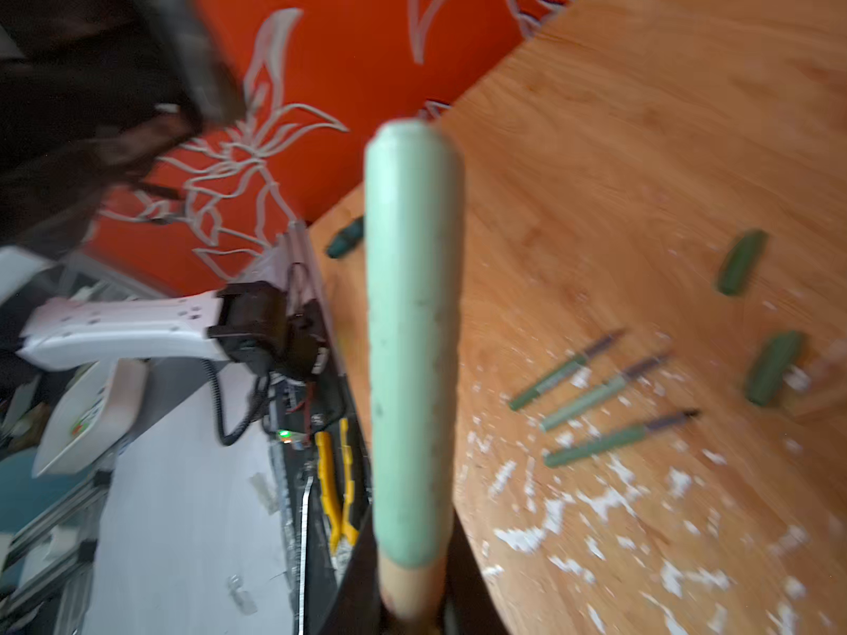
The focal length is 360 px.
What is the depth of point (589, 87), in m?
0.481
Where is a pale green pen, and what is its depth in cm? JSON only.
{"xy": [413, 179], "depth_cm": 4.2}
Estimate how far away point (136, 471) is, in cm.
61.3
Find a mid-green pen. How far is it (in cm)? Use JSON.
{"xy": [629, 435], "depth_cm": 28.9}
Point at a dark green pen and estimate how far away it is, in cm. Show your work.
Location: (604, 342)
Endpoints: (511, 409), (622, 329)
Span in the image = sqrt((622 - 511)**2 + (409 - 329)**2) = 137 px
Actual span ~ 12.3 cm
Distance from the camera = focal length * actual span / span in the image = 360 * 12.3 / 137 = 32.3 cm
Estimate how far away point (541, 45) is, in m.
0.577
